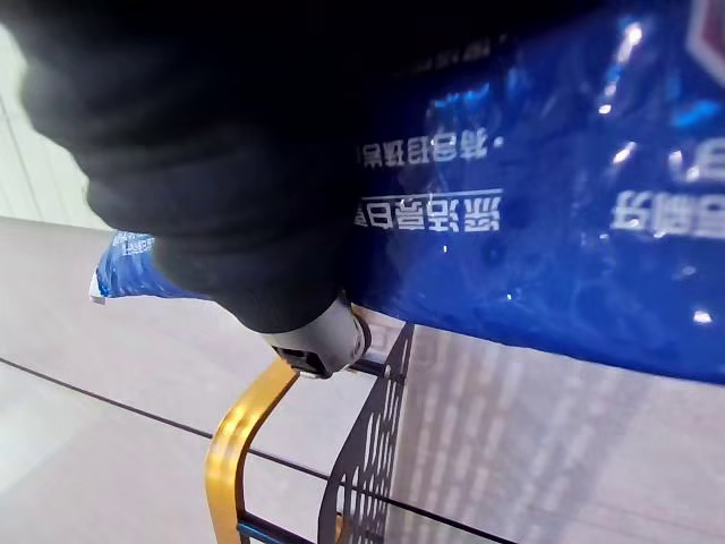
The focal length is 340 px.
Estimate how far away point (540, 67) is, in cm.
4.4
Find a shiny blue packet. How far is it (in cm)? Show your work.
Location: (544, 227)
Endpoints: (535, 31), (535, 348)
Span in the image = 348 - 31 = 317 px
True span: about 5.0 cm
Distance = focal length * true span / span in the image = 340 * 5.0 / 317 = 5.4 cm
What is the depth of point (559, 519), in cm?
24.5
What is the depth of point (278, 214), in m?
0.057
